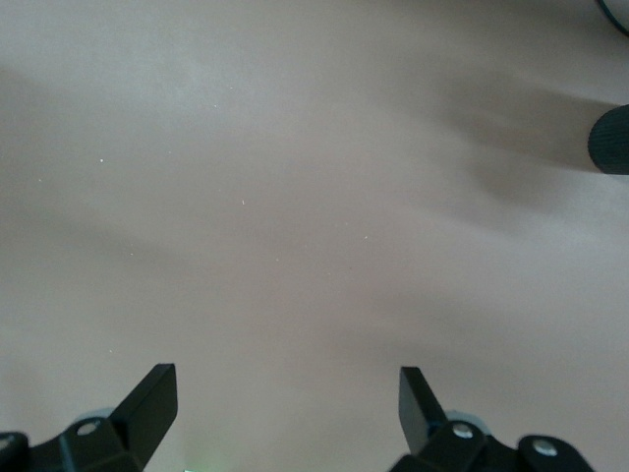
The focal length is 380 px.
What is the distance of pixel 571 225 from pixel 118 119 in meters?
0.690

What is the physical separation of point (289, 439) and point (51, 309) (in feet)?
1.458

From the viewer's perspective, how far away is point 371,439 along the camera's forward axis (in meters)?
0.634

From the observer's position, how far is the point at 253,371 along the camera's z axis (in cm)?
61.9

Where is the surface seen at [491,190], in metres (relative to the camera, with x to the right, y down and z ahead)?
(0.258, -0.070, 0.558)

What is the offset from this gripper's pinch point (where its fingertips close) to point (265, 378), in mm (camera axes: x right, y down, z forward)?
(-73, 170, 456)

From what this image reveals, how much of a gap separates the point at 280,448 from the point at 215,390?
150mm

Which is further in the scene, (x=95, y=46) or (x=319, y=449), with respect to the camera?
(x=319, y=449)

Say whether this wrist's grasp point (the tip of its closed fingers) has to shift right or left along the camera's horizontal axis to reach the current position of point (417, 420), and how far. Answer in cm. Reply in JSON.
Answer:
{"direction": "right", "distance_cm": 4.3}

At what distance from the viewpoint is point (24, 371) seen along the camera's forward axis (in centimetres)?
63.0

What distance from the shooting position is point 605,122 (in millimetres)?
509

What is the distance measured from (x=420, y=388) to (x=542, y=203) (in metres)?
0.535

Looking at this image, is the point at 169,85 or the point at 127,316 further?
the point at 127,316

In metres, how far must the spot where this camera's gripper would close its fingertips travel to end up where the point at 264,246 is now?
0.426

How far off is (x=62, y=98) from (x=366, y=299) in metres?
0.542

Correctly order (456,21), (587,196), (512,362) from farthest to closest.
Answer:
(512,362) → (587,196) → (456,21)

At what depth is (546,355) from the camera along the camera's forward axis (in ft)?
1.967

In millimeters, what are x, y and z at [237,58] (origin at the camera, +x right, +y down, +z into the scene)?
(-113, -254, 536)

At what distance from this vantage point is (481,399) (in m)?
0.616

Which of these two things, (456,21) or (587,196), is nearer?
(456,21)

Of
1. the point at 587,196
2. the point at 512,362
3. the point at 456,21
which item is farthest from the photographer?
the point at 512,362

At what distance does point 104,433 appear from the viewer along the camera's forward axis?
0.107 m

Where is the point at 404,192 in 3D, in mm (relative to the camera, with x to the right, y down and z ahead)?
(129, -67, 562)

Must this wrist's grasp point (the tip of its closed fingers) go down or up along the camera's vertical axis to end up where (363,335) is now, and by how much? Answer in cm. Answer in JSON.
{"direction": "down", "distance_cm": 9.6}

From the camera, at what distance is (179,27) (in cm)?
53.1

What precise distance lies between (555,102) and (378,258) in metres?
0.334

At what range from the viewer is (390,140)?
55.0 centimetres
